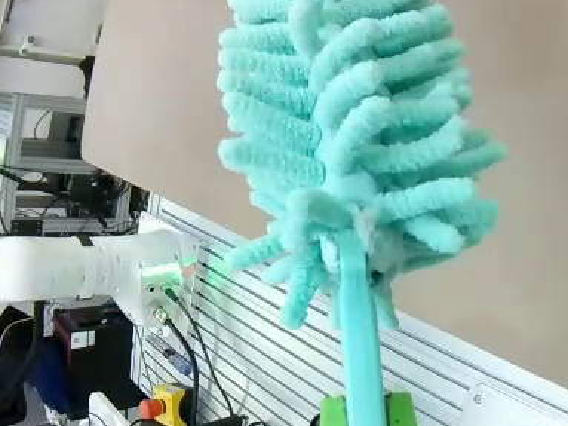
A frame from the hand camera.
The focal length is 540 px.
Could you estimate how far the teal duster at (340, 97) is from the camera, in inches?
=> 6 inches
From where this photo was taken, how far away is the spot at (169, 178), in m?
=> 0.83 meters
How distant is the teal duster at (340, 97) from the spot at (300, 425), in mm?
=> 770 millimeters
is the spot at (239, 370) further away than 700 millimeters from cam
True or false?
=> true
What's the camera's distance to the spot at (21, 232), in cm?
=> 229 centimeters
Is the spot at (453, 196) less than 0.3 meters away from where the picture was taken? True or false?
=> true
